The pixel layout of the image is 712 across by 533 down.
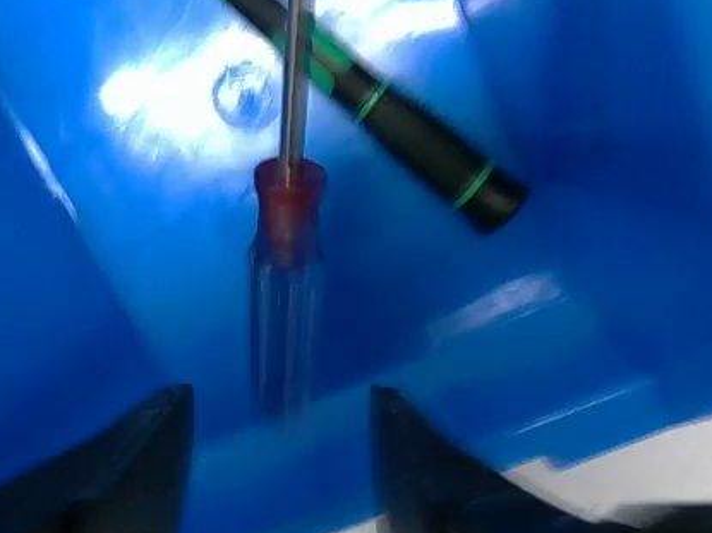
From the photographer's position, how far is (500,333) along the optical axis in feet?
0.66

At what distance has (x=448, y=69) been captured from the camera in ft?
0.62

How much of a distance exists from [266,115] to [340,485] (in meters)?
0.10

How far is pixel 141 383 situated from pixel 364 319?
0.227 ft

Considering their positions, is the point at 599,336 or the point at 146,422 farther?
the point at 599,336

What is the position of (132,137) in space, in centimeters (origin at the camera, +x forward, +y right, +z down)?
(19.0, -6.3, -3.6)

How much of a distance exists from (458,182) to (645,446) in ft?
0.36

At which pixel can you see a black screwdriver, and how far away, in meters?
(369, 88), 0.183 meters

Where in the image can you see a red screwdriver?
[285,216]

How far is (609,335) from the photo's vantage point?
183 mm

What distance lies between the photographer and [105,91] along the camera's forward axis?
0.19 m

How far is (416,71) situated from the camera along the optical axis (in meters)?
0.19

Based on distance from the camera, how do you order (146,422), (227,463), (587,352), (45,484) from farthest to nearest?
(227,463) → (587,352) → (146,422) → (45,484)

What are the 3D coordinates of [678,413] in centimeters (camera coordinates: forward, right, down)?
(15.7, 7.4, 3.4)

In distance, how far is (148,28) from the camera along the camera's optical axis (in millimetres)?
184

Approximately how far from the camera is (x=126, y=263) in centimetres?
19.9

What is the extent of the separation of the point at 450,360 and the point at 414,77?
0.264 feet

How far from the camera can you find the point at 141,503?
0.12 m
